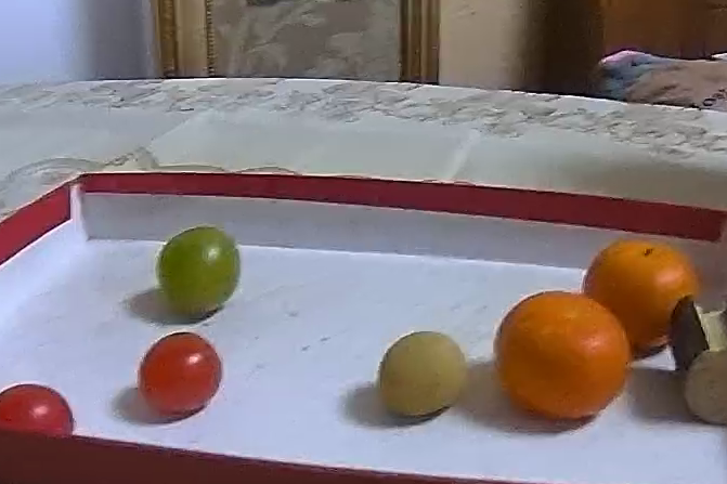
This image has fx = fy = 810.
Find the green fruit located at [199, 263] in the image. Is the pale yellow fruit located at [423, 370] to the right or left of it?
A) right
B) left
A) right
Someone wants to drag the red tray located at [350, 263] to the green fruit located at [199, 263]. Do they drag it right or left in the picture?
A) left
B) right
A) left
Is the green fruit located at [199, 263] too wide for the robot's fingers, which open to 7.9 centimetres?
A) Yes
B) No
B) No
Robot gripper fingers open to 4 centimetres: is the pale yellow fruit located at [423, 370] too wide to fit between them?
A) Yes
B) No
B) No
